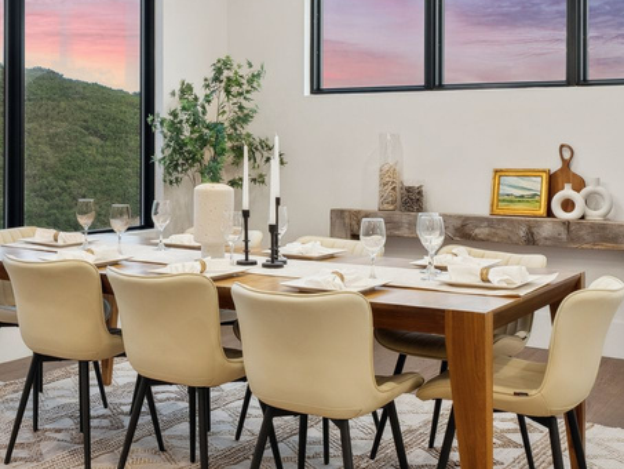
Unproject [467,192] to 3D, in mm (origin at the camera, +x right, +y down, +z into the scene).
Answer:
(937, -265, 5571)

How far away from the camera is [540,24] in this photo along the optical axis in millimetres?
5431

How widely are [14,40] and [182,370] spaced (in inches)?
111

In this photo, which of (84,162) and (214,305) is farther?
(84,162)

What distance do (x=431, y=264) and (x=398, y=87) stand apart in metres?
3.03

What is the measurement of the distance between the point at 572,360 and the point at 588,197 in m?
2.79

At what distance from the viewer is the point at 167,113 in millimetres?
5878

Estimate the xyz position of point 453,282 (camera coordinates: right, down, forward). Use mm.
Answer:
(440, 145, 2902)

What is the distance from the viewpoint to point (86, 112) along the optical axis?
5.38 m

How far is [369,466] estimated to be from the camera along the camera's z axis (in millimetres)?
3326

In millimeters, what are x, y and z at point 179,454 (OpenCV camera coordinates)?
(-500, 817, 3370)

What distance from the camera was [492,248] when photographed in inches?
215

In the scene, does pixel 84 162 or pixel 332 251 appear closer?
pixel 332 251

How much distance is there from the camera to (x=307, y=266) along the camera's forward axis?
3.29 metres

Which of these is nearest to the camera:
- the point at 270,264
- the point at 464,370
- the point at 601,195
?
the point at 464,370

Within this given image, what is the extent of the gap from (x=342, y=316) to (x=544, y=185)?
3167mm

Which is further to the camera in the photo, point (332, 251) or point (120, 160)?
point (120, 160)

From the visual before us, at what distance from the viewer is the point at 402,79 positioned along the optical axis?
19.2 feet

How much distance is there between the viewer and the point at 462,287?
2860 mm

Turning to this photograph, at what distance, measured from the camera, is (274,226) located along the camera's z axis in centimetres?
326

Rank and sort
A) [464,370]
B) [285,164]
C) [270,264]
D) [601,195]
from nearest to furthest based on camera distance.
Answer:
[464,370], [270,264], [601,195], [285,164]

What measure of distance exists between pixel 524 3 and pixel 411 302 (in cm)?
345

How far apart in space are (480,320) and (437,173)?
331 cm
